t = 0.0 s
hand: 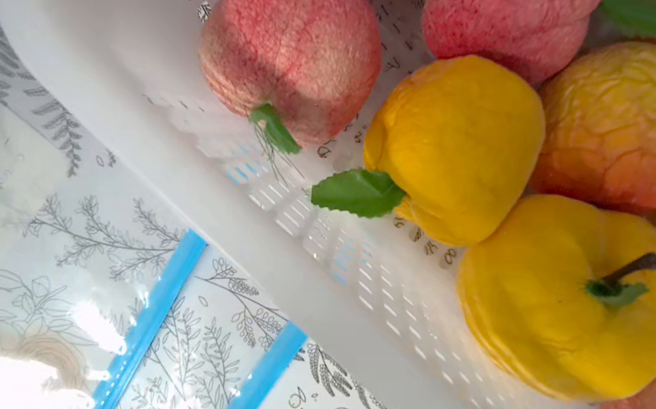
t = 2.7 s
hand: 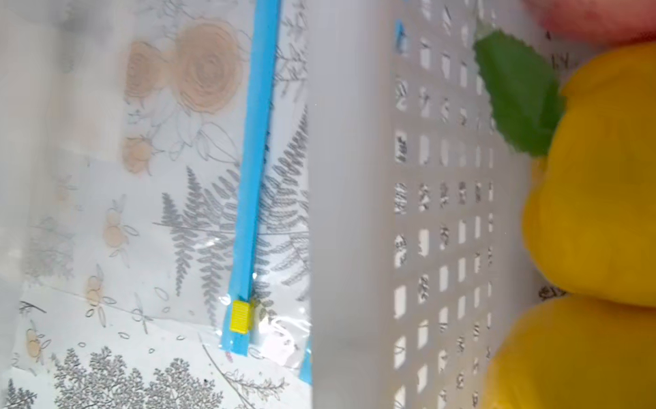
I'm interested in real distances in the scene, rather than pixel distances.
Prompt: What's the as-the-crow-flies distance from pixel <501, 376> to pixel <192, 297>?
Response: ~15.3 cm

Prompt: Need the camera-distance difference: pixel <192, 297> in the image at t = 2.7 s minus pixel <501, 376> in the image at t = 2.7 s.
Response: It's 10.0 cm deeper.

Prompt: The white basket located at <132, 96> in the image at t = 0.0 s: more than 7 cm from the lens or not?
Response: Yes

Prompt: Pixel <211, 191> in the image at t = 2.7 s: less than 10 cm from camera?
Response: No

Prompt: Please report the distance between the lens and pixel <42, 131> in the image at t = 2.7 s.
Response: Its depth is about 25.5 cm.

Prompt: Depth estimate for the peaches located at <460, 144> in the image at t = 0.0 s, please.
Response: Its depth is about 15.5 cm.

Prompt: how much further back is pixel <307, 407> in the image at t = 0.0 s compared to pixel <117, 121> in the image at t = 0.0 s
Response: Pixel <307, 407> in the image at t = 0.0 s is 10.6 cm farther back.

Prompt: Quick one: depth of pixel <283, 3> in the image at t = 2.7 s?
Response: 20.5 cm from the camera.

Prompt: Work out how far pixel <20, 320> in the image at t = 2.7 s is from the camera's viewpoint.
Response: The camera is 26.9 cm from pixel <20, 320> in the image at t = 2.7 s.

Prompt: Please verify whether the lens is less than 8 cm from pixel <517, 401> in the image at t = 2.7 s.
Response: No

